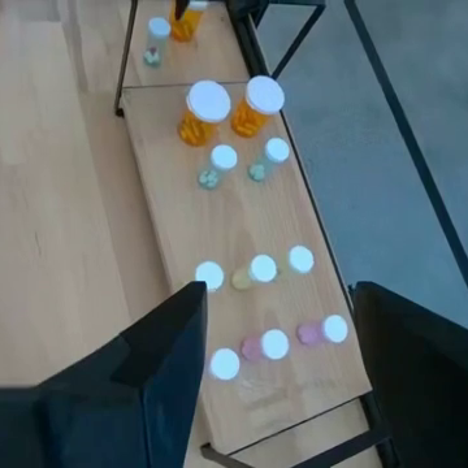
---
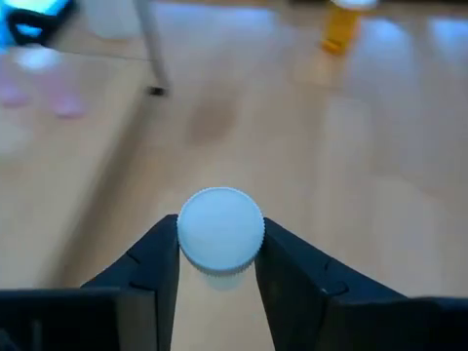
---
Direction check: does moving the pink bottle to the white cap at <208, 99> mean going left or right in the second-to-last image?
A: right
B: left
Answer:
B: left
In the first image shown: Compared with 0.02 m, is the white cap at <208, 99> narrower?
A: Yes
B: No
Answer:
B: No
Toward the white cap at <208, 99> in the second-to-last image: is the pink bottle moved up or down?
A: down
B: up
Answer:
B: up
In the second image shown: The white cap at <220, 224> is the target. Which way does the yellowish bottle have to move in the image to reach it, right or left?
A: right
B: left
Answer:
B: left
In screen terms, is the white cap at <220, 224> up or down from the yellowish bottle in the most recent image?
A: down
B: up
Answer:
A: down
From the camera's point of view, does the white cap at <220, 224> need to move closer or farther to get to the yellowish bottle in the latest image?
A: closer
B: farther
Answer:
B: farther
